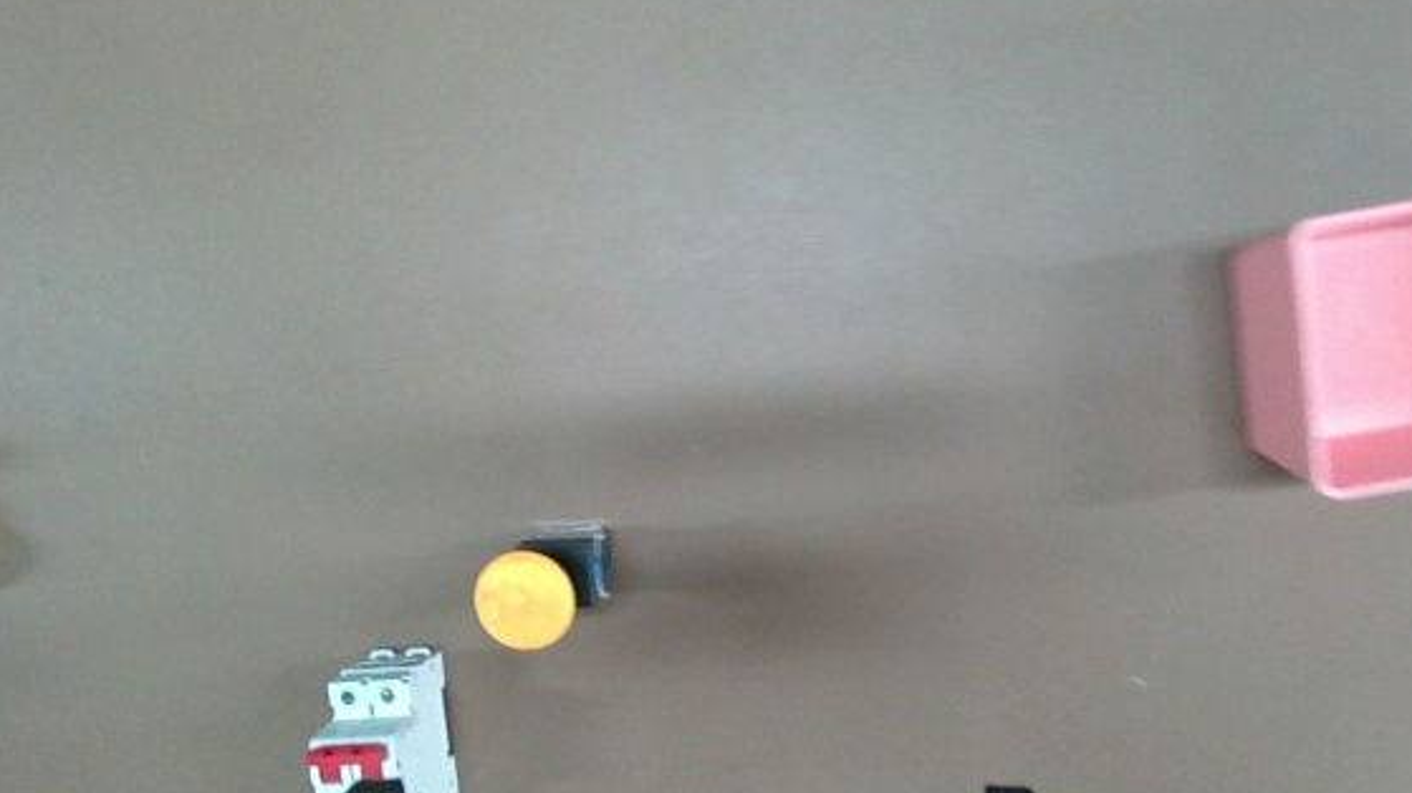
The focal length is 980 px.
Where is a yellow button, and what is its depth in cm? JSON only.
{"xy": [524, 597], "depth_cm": 38.1}
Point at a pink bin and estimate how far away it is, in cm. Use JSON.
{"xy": [1405, 327], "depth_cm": 44.0}
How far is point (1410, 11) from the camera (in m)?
0.424
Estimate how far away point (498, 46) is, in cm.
42.7
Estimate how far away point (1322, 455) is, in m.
0.388
